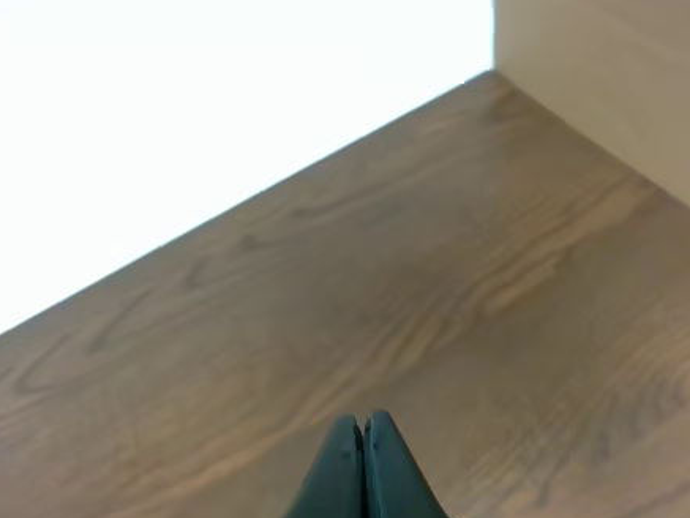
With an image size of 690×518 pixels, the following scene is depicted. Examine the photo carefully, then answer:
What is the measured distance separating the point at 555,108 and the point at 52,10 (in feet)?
1.999

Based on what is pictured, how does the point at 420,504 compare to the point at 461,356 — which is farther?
the point at 461,356

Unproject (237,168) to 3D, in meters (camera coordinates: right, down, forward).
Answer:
(-0.146, -0.123, 0.702)

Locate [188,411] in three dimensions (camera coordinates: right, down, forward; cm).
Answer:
(-17.3, 17.0, 57.1)

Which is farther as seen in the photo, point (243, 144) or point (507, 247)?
point (243, 144)

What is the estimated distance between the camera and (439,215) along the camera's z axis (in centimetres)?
65.0

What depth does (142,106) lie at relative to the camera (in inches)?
23.13

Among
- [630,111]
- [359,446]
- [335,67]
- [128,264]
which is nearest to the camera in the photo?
[359,446]

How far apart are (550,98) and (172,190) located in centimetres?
52.8

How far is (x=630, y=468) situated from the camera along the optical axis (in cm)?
44.0

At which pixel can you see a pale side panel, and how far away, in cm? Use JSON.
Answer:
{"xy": [679, 92], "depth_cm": 51.7}

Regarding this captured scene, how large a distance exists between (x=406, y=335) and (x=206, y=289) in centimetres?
27.2

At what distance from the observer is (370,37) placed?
662 millimetres

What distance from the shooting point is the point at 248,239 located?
0.700m

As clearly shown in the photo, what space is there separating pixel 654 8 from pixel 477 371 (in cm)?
40.1

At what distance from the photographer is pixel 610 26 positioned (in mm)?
553

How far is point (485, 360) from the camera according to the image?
0.527 meters

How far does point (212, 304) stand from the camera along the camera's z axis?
65.0 centimetres
